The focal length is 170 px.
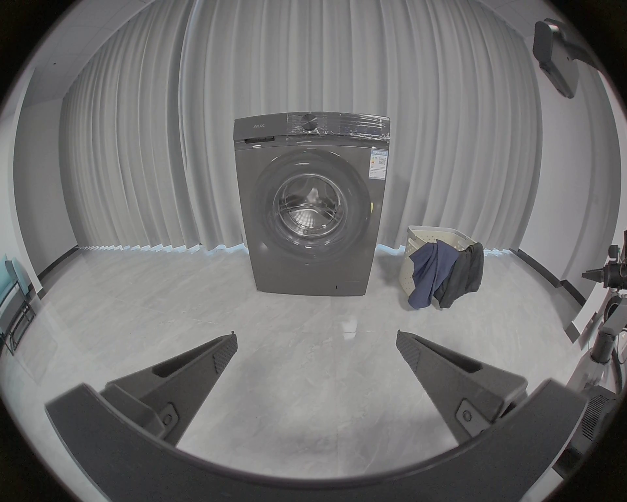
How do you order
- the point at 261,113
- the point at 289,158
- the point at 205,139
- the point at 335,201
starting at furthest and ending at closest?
the point at 205,139
the point at 261,113
the point at 335,201
the point at 289,158

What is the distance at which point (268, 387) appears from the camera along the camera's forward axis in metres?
0.485

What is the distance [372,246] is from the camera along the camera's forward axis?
0.740 meters

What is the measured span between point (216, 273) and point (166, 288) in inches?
14.55

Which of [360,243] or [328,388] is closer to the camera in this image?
[328,388]

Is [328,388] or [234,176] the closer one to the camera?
[328,388]

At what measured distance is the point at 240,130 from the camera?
1.736 feet

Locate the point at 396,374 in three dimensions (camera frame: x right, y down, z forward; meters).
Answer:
(0.312, 0.464, 0.513)

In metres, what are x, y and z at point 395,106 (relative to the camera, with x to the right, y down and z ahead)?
(0.566, -0.991, 0.873)

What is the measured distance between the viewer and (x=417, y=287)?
28.89 inches

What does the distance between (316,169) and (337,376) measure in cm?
76.8

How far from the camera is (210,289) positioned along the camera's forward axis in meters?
0.931

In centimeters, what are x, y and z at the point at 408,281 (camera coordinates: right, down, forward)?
(53.2, 17.2, 86.9)

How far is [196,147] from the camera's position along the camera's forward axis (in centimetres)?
98.1

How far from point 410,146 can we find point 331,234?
927 millimetres

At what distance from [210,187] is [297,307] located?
1120mm

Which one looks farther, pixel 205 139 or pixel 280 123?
pixel 205 139

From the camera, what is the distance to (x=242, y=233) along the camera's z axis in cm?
132.0

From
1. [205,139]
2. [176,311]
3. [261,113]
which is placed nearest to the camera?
[176,311]

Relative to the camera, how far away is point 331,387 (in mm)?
491

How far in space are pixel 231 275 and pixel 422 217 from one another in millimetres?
1479

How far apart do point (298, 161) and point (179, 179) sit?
115.9 cm

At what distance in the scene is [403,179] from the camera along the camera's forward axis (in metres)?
1.106
